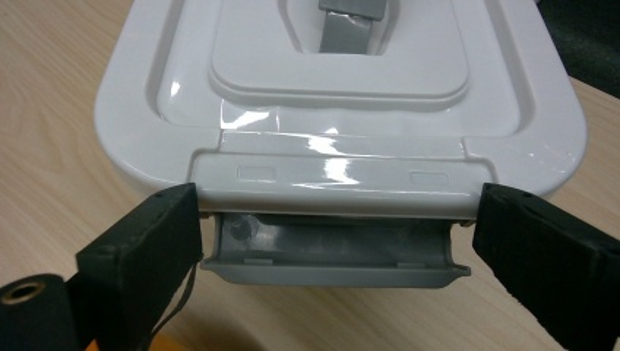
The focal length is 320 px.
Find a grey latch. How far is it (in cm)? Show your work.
Location: (332, 256)
Opposite edges: (216, 248), (451, 255)
Apparent size = sqrt((451 - 216)^2 + (255 - 248)^2) = 235 px
True size: about 8.0 cm
Distance = focal length * true size / apparent size = 320 * 8.0 / 235 = 10.9 cm
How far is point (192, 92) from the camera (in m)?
0.142
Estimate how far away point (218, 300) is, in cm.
20.3
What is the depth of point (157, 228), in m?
0.071
